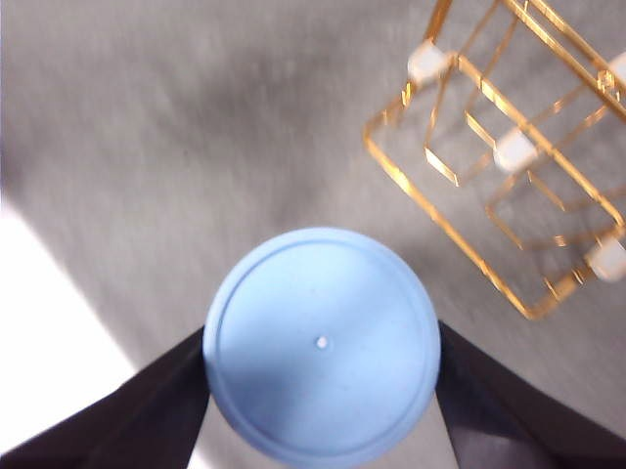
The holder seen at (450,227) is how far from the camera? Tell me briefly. About 41.2 cm.
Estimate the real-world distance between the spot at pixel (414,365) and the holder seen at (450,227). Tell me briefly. Estimated: 32.6 cm.
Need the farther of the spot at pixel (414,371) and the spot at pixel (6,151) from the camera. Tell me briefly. The farther one is the spot at pixel (6,151).
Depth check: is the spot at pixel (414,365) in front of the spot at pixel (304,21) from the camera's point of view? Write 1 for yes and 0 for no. 1
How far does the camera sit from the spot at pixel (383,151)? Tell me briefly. Maybe 42.9 cm.
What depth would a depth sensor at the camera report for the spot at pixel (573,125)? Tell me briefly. It's roughly 43.0 cm from the lens.
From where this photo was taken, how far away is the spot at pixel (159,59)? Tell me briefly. The depth is 44.8 cm.
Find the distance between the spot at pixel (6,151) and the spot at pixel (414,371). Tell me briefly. It comes to 47.9 cm.
